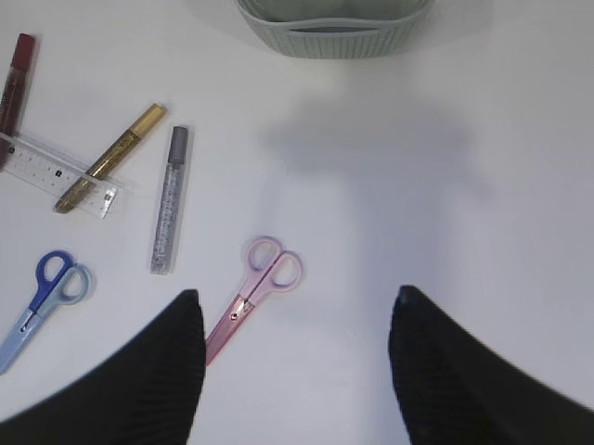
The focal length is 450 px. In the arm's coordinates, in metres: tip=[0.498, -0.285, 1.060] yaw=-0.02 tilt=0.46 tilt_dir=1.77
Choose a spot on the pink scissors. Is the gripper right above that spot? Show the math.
Pink scissors: pixel (256, 297)
Where the gripper would land: (321, 241)
Gap right in the picture: about -0.055 m
Gap up in the picture: about -0.047 m
Picture right, in the arm's axes = (cos(yaw), sin(yaw)) = (cos(-0.02), sin(-0.02)) = (1.000, -0.020)
Picture up, in the arm's axes = (-sin(yaw), cos(yaw)) = (0.020, 1.000)
Move = gap right * picture right + gap up * picture up = -0.055 * (1.000, -0.020) + (-0.047) * (0.020, 1.000) = (-0.056, -0.046) m
New position = tip + move = (0.498, -0.285) + (-0.056, -0.046) = (0.442, -0.331) m
Length of the move = sqrt((-0.056)^2 + (-0.046)^2) = 0.072 m
Lined up (within 0.02 m)? 0.072 >= 0.02, so no
